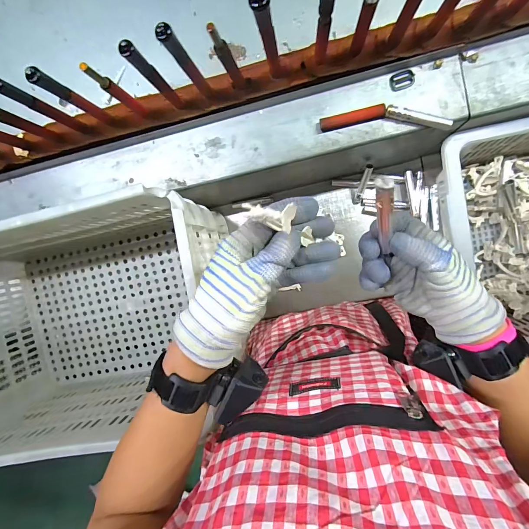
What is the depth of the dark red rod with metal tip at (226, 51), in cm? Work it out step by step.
Edges: (207, 23), (241, 88)
Real size across the view ≈ 9.1 cm
Apparent size = √((241 − 207)² + (88 − 23)²) = 73 px
Focal length ≈ 300 px
Depth = focal length × real size ÷ apparent size = 300 × 9.1 ÷ 73 = 37.4 cm
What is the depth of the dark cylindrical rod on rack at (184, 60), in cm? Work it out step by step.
Edges: (158, 23), (208, 99)
Real size across the view ≈ 11.3 cm
Apparent size = √((208 − 158)² + (99 − 23)²) = 91 px
Depth = focal length × real size ÷ apparent size = 300 × 11.3 ÷ 91 = 37.3 cm
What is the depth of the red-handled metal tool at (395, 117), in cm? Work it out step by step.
Edges: (318, 123), (453, 120)
Real size across the view ≈ 19.5 cm
Apparent size = √((453 − 318)² + (123 − 120)²) = 135 px
Depth = focal length × real size ÷ apparent size = 300 × 19.5 ÷ 135 = 43.3 cm
